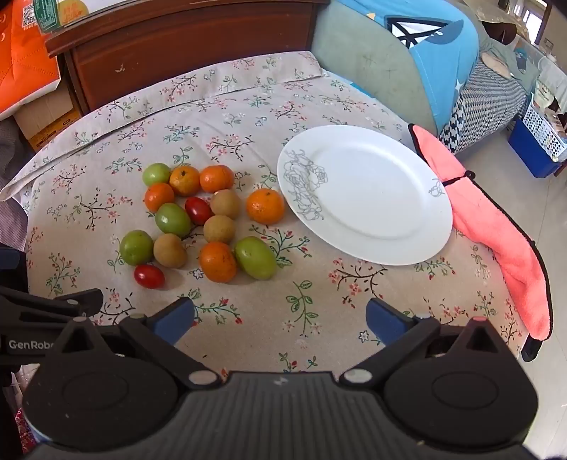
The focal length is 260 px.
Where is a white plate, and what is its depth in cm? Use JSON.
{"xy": [367, 195], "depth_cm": 27.4}
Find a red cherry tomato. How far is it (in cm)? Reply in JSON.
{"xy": [148, 277], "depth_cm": 19.2}
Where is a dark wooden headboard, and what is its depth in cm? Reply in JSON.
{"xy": [128, 47], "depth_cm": 25.5}
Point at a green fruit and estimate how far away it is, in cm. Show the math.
Pixel: (254, 256)
Edge pixels: (238, 240), (273, 275)
Size in pixels = √((273 − 238)² + (275 − 240)²) = 49 px
True size ≈ 3.8 cm
Distance = focal length × true size ÷ size in pixels = 260 × 3.8 ÷ 49 = 20.2 cm
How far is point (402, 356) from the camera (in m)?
0.062
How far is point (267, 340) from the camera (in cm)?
19.1
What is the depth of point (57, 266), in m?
0.196
